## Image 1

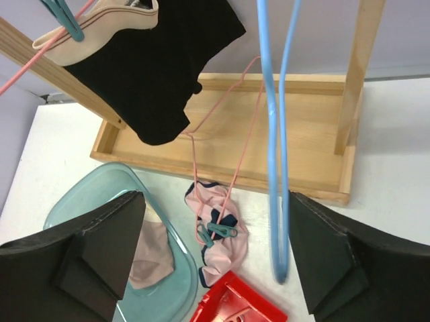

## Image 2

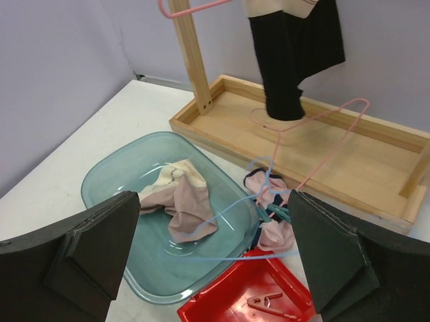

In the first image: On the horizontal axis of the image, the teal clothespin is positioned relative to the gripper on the right.
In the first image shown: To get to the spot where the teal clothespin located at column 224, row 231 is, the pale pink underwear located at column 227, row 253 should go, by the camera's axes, 0.4 centimeters left, 3.6 centimeters up and 1.1 centimeters forward.
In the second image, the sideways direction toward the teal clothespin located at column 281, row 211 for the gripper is right.
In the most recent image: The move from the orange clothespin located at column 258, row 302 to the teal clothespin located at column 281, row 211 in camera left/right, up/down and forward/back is 4.8 centimeters right, 14.3 centimeters up and 3.8 centimeters forward.
